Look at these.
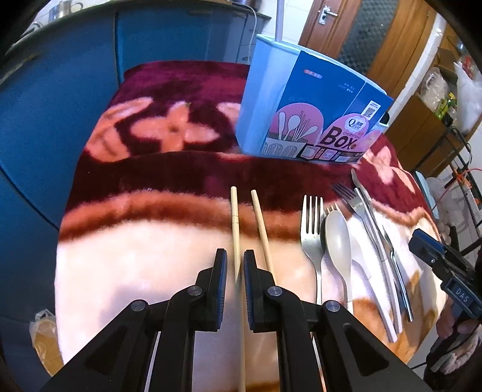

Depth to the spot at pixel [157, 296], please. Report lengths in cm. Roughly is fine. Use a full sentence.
The scene depth at the spot at pixel [157, 296] is 10 cm.
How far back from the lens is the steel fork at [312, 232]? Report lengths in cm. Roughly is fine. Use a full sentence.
The steel fork at [312, 232] sits 15 cm from the camera.
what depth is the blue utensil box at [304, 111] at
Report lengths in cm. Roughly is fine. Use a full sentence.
In camera coordinates, the blue utensil box at [304, 111] has a depth of 14 cm.
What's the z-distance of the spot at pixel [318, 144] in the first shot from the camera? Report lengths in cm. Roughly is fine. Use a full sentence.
The camera is separated from the spot at pixel [318, 144] in the first shot by 17 cm.
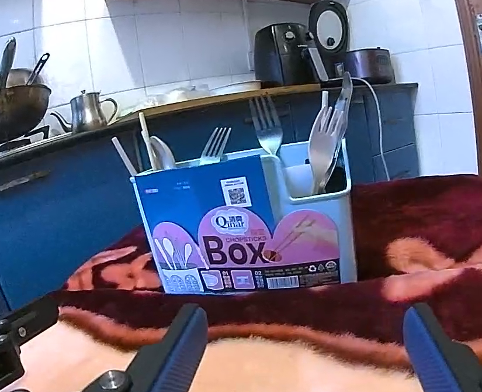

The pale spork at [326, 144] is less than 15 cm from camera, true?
no
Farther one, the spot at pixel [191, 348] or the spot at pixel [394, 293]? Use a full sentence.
Comparing the spot at pixel [191, 348] with the spot at pixel [394, 293], the object at greater depth is the spot at pixel [394, 293].
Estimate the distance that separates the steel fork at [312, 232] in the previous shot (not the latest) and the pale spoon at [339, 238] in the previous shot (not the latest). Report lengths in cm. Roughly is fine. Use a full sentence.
The Euclidean distance from the steel fork at [312, 232] in the previous shot (not the latest) to the pale spoon at [339, 238] in the previous shot (not the latest) measures 3 cm.
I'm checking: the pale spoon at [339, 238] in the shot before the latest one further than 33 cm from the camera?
no
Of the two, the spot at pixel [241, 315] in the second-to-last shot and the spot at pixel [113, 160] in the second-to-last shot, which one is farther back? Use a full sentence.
Of the pair the spot at pixel [241, 315] in the second-to-last shot and the spot at pixel [113, 160] in the second-to-last shot, the one farther out is the spot at pixel [113, 160] in the second-to-last shot.
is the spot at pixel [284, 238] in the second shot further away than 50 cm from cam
no
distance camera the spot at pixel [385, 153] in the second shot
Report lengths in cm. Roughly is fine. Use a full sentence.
From where the picture was taken, the spot at pixel [385, 153] in the second shot is about 132 cm away.
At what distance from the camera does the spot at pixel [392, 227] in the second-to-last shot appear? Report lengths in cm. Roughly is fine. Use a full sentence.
The spot at pixel [392, 227] in the second-to-last shot has a depth from the camera of 17 cm.
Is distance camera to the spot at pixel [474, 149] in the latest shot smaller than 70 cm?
no
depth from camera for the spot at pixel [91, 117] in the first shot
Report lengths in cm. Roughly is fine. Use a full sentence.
The spot at pixel [91, 117] in the first shot appears at a camera distance of 32 cm.
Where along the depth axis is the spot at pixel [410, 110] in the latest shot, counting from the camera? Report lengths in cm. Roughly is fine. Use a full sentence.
As far as I can tell, the spot at pixel [410, 110] in the latest shot is 144 cm from the camera.
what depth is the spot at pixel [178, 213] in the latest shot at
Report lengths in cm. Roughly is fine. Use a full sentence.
Relative to the camera, the spot at pixel [178, 213] in the latest shot sits at a depth of 30 cm.
